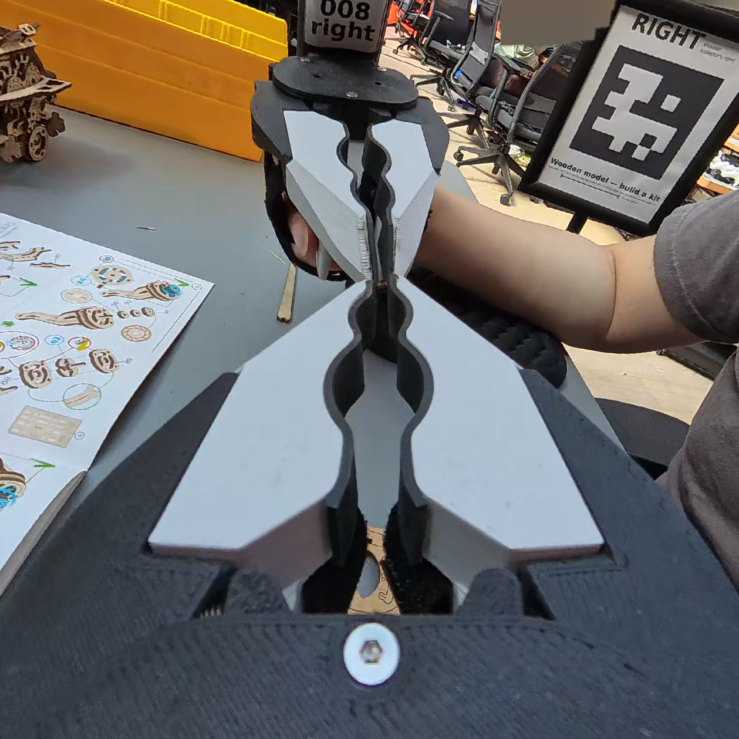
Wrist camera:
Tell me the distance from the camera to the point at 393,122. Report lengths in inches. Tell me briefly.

Looks like 8.1 in.

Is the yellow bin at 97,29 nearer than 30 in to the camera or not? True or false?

True

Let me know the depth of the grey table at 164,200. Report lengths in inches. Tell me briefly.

Roughly 14.6 in.

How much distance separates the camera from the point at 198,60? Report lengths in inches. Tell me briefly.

About 15.5 in.

